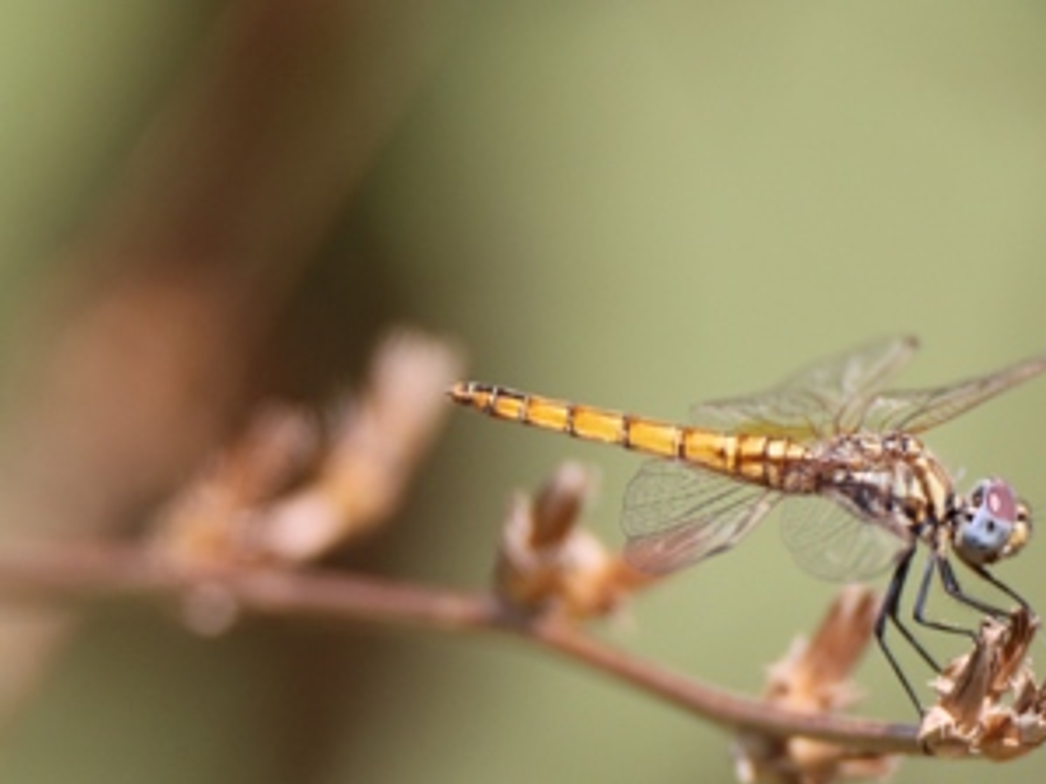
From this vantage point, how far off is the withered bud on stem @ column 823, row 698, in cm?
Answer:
about 17.0 cm
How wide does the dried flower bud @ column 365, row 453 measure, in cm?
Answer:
about 0.6 cm
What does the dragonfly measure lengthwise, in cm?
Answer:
about 3.5 cm
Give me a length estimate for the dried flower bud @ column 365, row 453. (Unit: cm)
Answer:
about 1.7 cm
